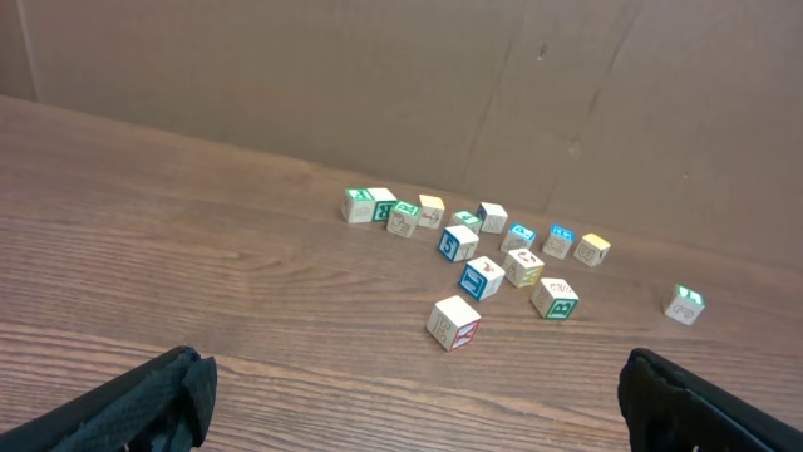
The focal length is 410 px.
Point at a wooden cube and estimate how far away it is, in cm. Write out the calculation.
Pixel: (483, 274)
Edges: (466, 266), (498, 291)
Size in pixels = sqrt((498 - 466)^2 + (291 - 266)^2) = 41 px
Real size ≈ 4.2 cm
Depth = focal length * real size / size in pixels = 410 * 4.2 / 41 = 42.0 cm
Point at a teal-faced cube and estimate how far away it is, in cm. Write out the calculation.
Pixel: (358, 206)
Edges: (358, 188), (358, 222)
Size in pixels = 222 - 188 = 34 px
Real size ≈ 4.1 cm
Depth = focal length * real size / size in pixels = 410 * 4.1 / 34 = 49.4 cm
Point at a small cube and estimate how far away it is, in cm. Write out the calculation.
Pixel: (453, 324)
Edges: (435, 305), (469, 339)
Size in pixels = sqrt((469 - 435)^2 + (339 - 305)^2) = 48 px
Real size ≈ 4.2 cm
Depth = focal length * real size / size in pixels = 410 * 4.2 / 48 = 35.9 cm
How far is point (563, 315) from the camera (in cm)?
42.2
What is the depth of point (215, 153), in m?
0.561
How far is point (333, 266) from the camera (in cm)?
40.8
